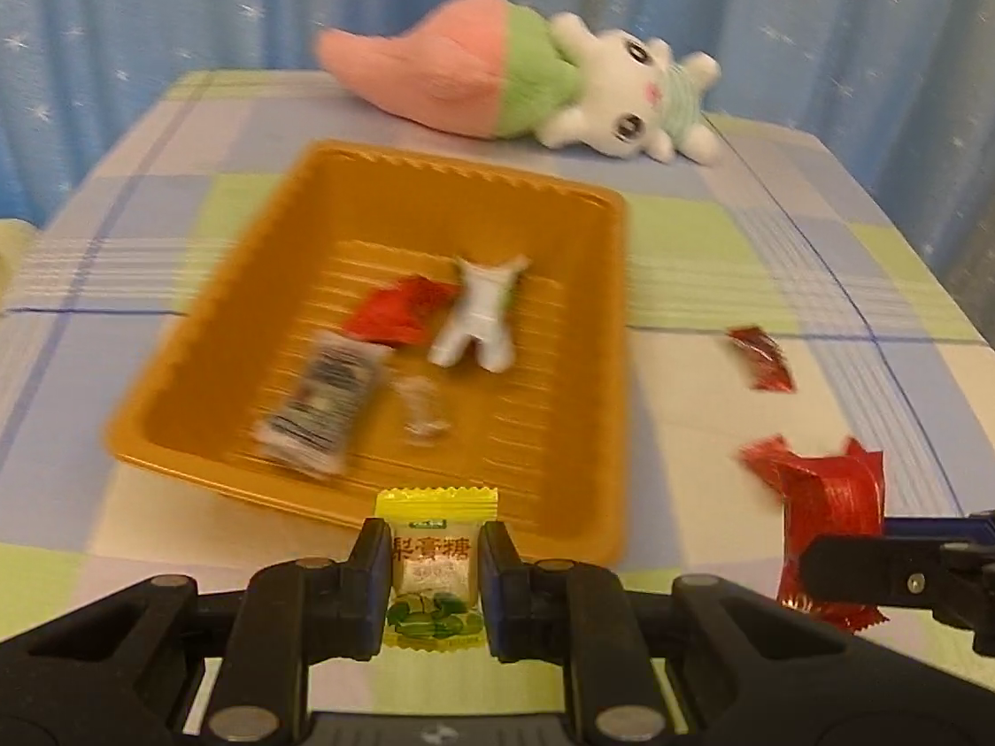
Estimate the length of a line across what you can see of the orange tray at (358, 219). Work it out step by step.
Real size ≈ 21.1 cm
Edges: (192, 305), (624, 380)
Size in the image = sqrt((624 - 192)^2 + (380 - 305)^2) = 438 px
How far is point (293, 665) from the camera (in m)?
0.07
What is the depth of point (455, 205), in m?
0.43
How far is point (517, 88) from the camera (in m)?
0.52
